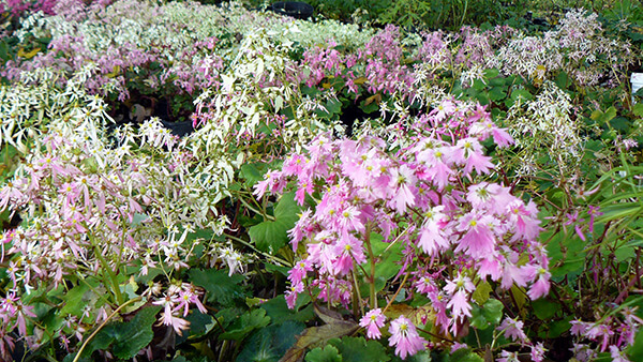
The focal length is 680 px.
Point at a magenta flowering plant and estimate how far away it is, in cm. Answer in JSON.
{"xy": [412, 227], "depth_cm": 48.9}
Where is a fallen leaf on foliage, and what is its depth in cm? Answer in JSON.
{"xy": [313, 342], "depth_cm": 53.5}
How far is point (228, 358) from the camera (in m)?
0.635
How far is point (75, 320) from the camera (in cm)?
62.6
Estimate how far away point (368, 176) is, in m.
0.458
